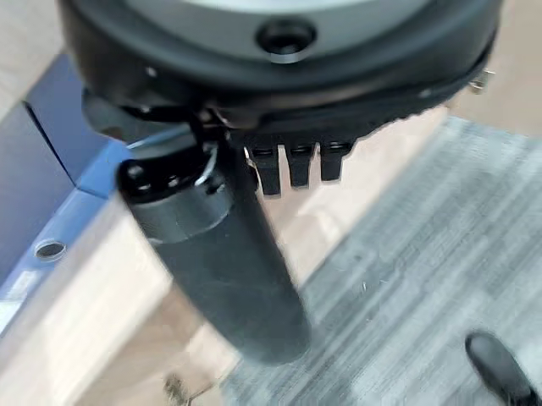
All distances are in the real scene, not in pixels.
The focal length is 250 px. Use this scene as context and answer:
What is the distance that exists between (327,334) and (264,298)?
65.8 cm

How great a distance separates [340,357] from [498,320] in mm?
352

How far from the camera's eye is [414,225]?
64.7 centimetres

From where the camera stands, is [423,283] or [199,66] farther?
[423,283]

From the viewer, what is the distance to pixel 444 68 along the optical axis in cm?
4.7

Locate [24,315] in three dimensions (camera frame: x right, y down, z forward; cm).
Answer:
(-23.9, 10.1, 24.7)

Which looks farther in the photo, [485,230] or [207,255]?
[485,230]

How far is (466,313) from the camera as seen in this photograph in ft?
1.878

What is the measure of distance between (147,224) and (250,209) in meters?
0.024

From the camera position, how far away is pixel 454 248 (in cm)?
61.4

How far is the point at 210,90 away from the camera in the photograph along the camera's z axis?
0.046 metres

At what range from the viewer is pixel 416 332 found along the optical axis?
0.592 metres

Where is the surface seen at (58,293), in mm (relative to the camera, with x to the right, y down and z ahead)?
(-195, 76, 235)

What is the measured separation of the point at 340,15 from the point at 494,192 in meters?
0.782

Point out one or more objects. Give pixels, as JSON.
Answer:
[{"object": "blue folder", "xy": [50, 178]}]

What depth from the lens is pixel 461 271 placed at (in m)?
0.597

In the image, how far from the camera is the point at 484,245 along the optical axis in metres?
0.595

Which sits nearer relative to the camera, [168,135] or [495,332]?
[168,135]
